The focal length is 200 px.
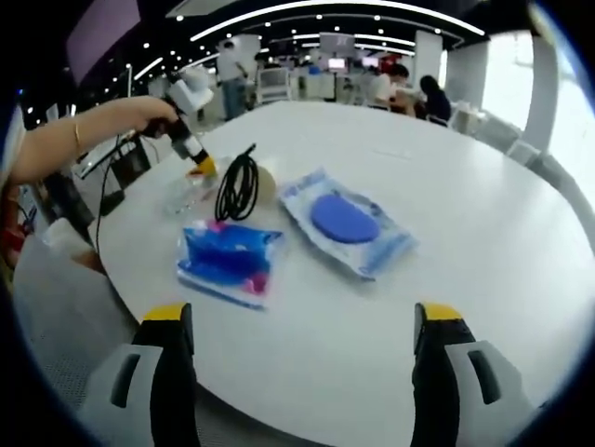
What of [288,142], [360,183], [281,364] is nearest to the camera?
[281,364]

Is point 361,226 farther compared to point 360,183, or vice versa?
point 360,183

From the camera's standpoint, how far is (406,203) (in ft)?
1.022

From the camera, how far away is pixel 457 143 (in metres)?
0.584

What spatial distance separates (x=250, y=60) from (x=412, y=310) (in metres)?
3.884

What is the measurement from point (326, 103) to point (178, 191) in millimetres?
912

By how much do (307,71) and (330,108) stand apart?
12.942 feet

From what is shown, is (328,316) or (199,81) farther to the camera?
(199,81)

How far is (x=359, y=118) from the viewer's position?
2.340 ft

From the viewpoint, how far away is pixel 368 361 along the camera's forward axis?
5.74 inches

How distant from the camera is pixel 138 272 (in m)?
0.221

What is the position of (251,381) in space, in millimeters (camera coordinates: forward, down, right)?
(135, 152, -47)

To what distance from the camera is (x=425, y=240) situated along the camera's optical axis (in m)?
0.250

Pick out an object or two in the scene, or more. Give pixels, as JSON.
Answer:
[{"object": "big round white tabletop", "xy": [483, 233]}, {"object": "white column", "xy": [428, 51]}]

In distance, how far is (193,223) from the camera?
0.962 feet

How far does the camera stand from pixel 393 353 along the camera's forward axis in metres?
0.148

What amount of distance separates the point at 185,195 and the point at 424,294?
0.447 m

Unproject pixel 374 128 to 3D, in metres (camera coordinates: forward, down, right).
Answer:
(0.619, -0.329, 0.260)
